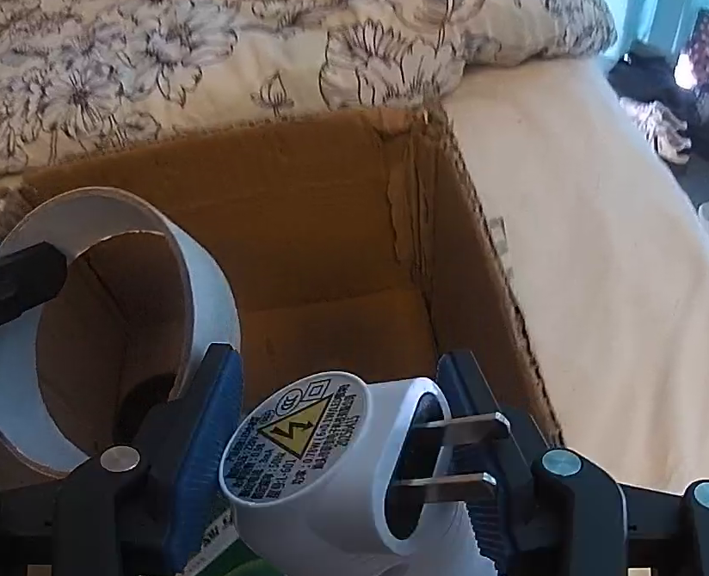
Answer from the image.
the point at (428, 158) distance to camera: 23.2cm
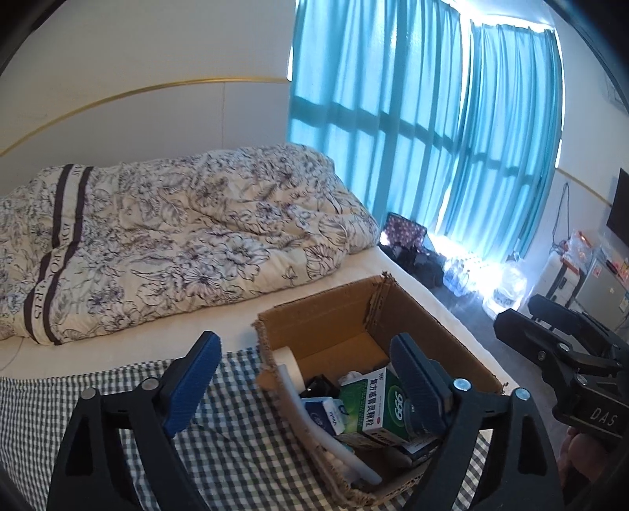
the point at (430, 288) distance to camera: 152.4cm
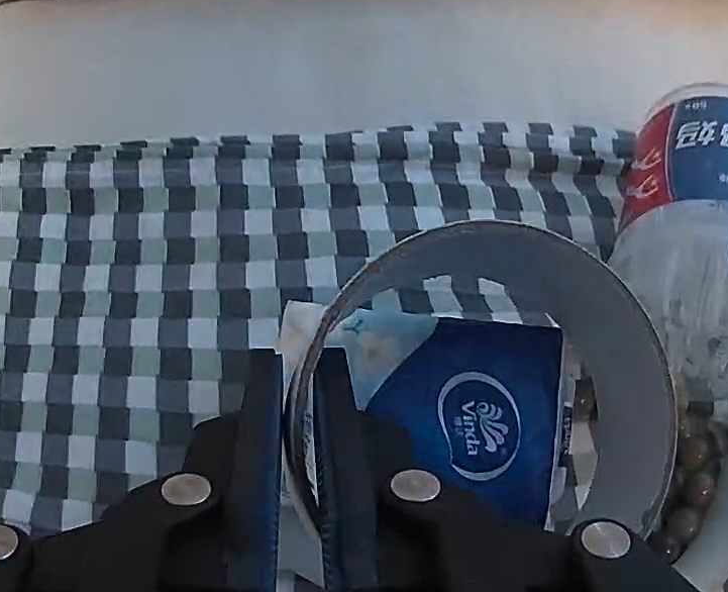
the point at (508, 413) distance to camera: 15.1cm
